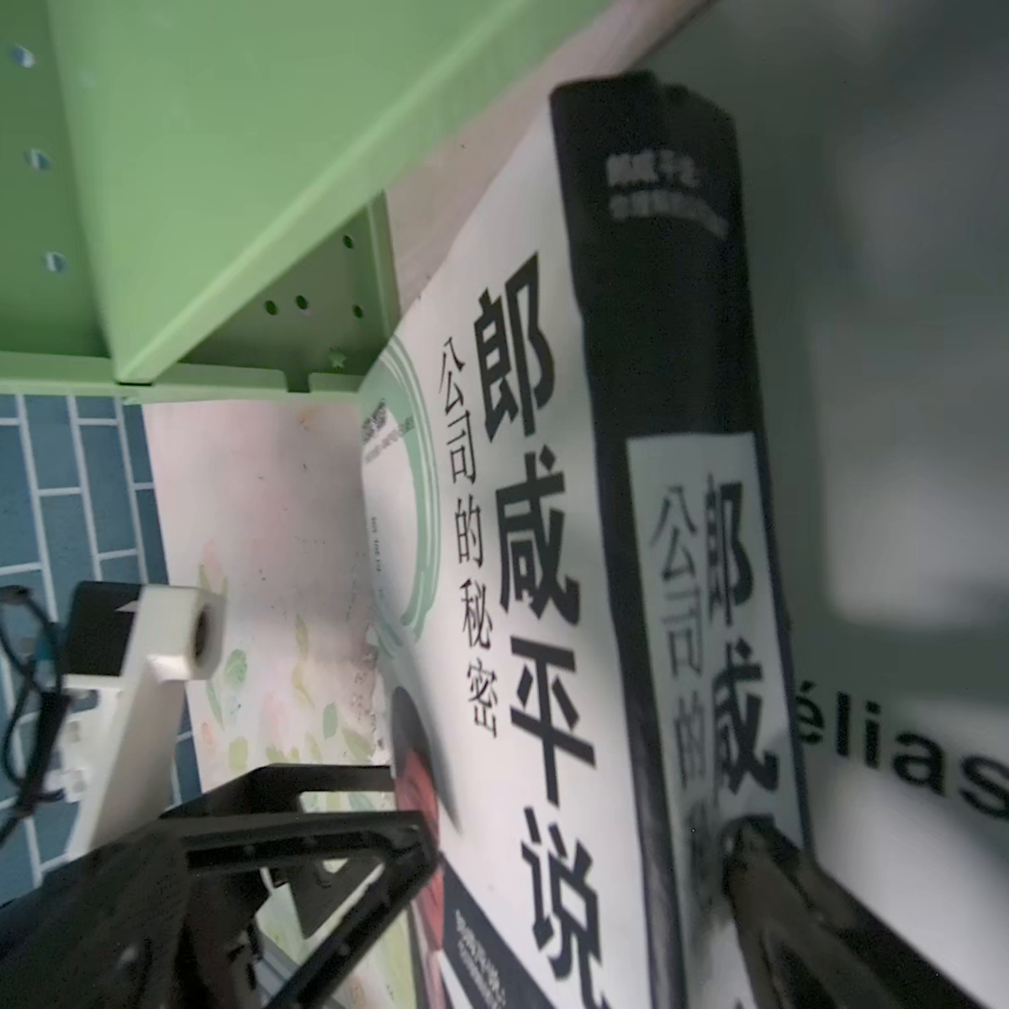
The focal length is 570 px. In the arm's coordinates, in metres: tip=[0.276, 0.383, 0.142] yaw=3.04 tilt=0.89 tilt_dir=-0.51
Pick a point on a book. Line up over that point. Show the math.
Book: at (558, 832)
Spot straight below the gripper: (532, 794)
Offset right in the image ~ 0.007 m
Offset up in the image ~ -0.002 m
Image right, in the arm's axes = (cos(yaw), sin(yaw)) = (cos(3.04), sin(3.04)) = (-0.995, 0.101)
Image up, in the arm's axes = (-sin(yaw), cos(yaw)) = (-0.101, -0.995)
Move = offset right * image right + offset up * image up = 0.007 * (-0.995, 0.101) + (-0.002) * (-0.101, -0.995) = (-0.007, 0.003) m
Target = tip + move = (0.276, 0.383) + (-0.007, 0.003) = (0.269, 0.386) m
Length of the move = sqrt((-0.007)**2 + 0.003**2) = 0.008 m
Lined up to begin with (within 0.02 m)? 0.008 < 0.02, so yes
